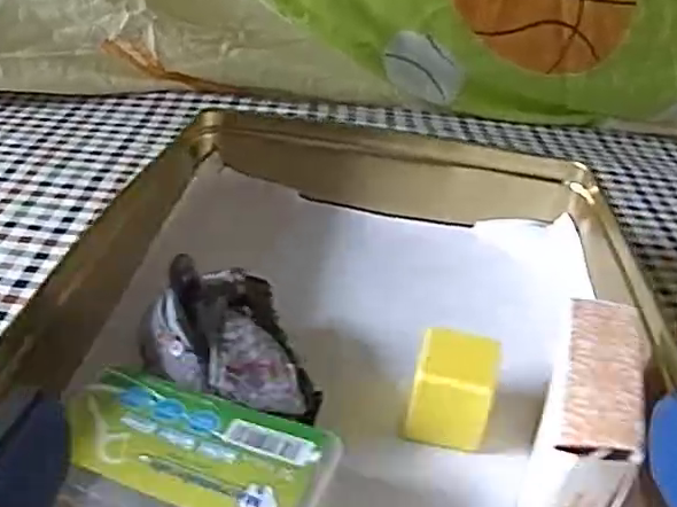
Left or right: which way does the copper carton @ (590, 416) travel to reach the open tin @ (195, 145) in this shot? Left
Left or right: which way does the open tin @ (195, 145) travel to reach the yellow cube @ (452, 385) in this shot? Right
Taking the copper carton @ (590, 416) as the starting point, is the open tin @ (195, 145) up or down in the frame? Up
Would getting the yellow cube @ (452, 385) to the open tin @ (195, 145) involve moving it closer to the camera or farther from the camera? Farther
